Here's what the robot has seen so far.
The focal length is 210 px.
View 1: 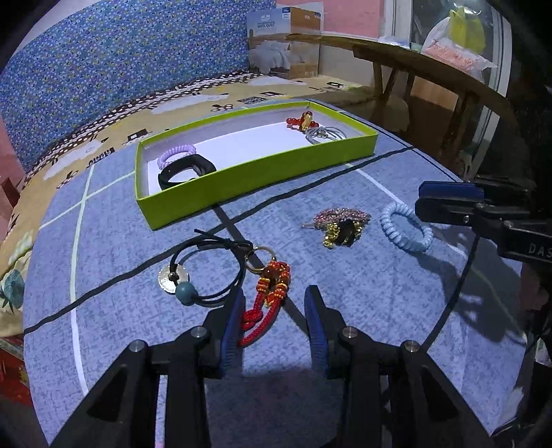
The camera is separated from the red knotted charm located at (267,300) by 123 mm.
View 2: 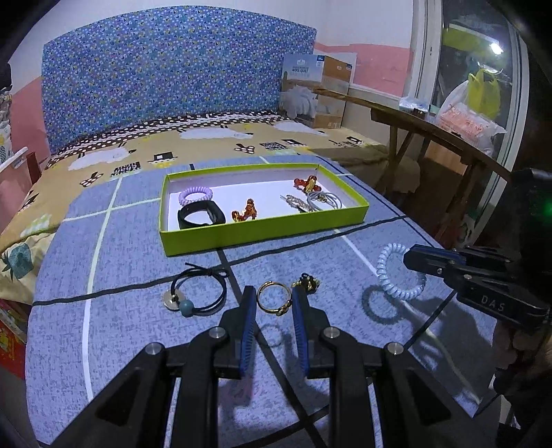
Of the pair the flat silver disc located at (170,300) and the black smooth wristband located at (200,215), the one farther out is the black smooth wristband.
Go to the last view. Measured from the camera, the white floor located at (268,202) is 315 mm away.
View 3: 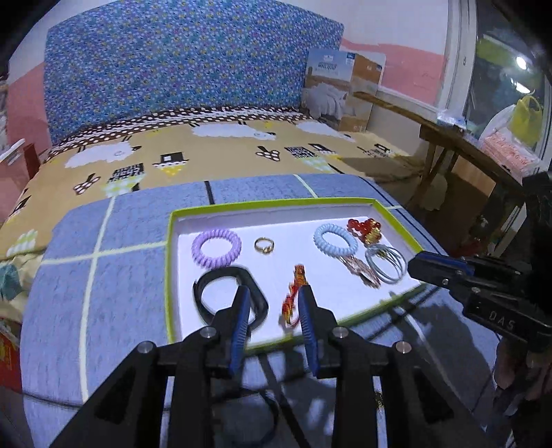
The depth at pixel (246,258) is 214 mm.
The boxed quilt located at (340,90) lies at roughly 955 mm from the camera.
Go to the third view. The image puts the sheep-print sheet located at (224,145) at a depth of 653 mm.
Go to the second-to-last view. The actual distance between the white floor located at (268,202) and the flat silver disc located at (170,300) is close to 201 mm.
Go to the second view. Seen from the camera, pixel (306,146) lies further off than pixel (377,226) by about 531 mm.
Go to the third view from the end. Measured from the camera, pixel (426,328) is 104 mm away.
